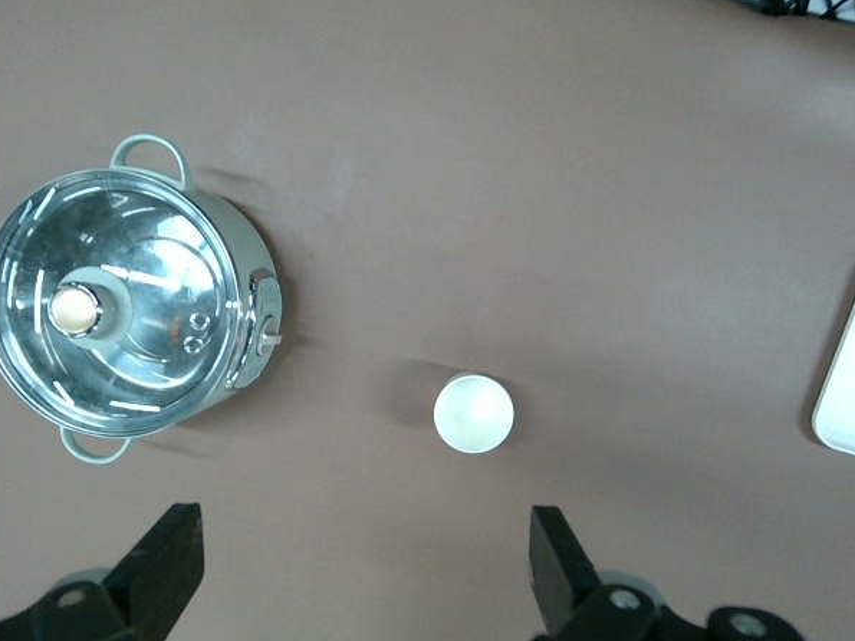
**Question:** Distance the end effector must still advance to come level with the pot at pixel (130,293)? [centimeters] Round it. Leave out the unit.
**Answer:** 31

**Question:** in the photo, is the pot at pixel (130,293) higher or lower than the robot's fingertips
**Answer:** higher

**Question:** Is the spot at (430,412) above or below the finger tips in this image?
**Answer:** above

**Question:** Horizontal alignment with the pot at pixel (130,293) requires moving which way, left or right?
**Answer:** left

